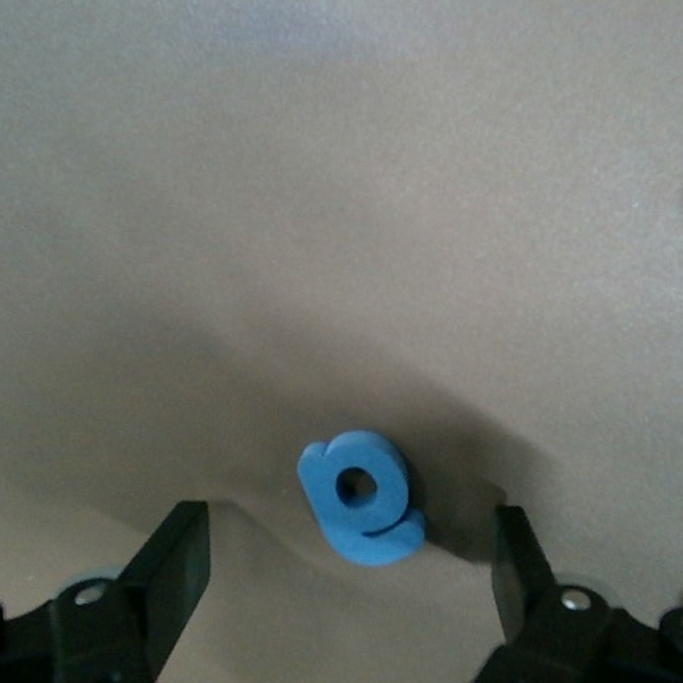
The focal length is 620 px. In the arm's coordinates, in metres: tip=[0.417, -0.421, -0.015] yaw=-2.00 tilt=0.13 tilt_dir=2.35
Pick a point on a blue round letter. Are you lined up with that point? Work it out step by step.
Blue round letter: pixel (361, 496)
Where the gripper would land: (350, 546)
Error right in the image ≈ 0.004 m
Error up in the image ≈ 0.020 m
Image right, in the arm's axes = (cos(yaw), sin(yaw)) = (cos(-2.00), sin(-2.00)) = (-0.416, -0.909)
Image up, in the arm's axes = (-sin(yaw), cos(yaw)) = (0.909, -0.416)
Move = error right × image right + error up × image up = 0.004 × (-0.416, -0.909) + 0.020 × (0.909, -0.416) = (0.017, -0.012) m
New position = tip + move = (0.417, -0.421) + (0.017, -0.012) = (0.434, -0.433) m
Length of the move = √(0.017² + (-0.012)²) = 0.021 m
Lined up (within 0.02 m)? 0.021 ≥ 0.02, so no
